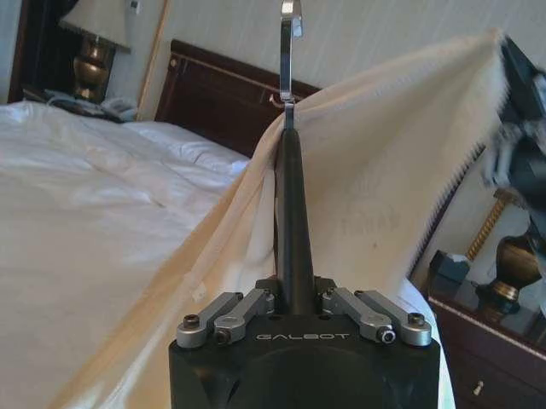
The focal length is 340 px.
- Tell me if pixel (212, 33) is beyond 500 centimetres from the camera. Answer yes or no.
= No.
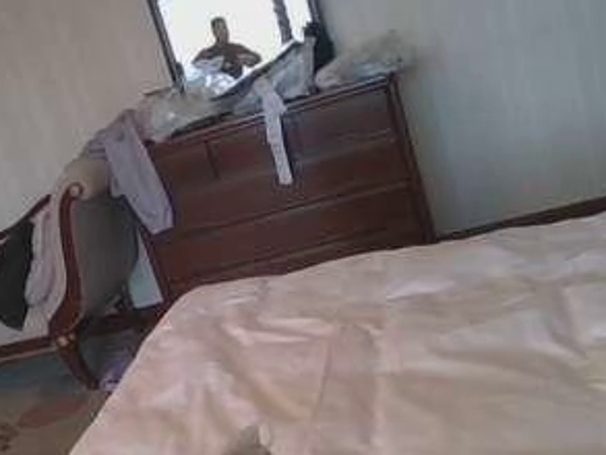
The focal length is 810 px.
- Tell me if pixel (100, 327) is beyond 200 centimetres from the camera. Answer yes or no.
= Yes.
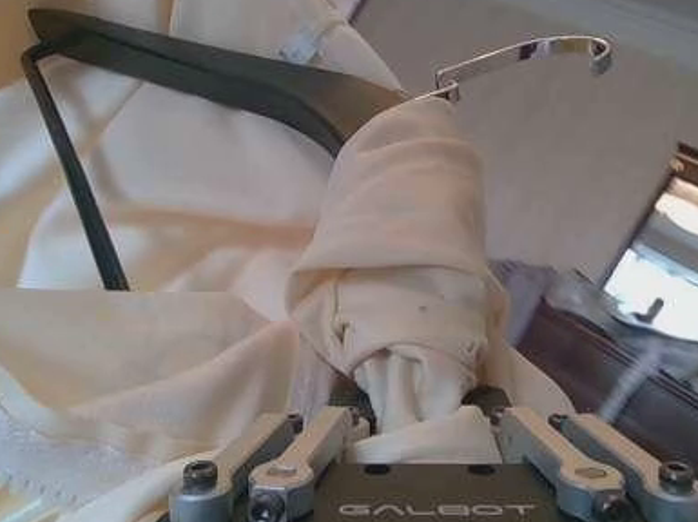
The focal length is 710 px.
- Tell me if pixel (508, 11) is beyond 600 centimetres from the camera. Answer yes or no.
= No.
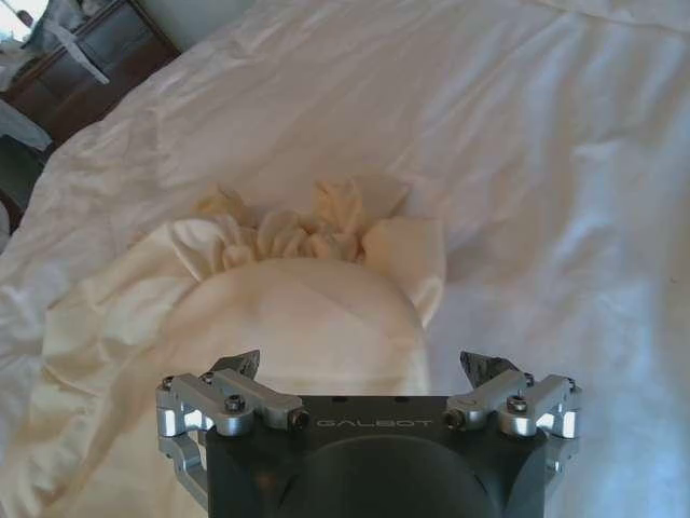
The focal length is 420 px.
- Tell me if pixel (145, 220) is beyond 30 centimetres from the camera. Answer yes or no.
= Yes.
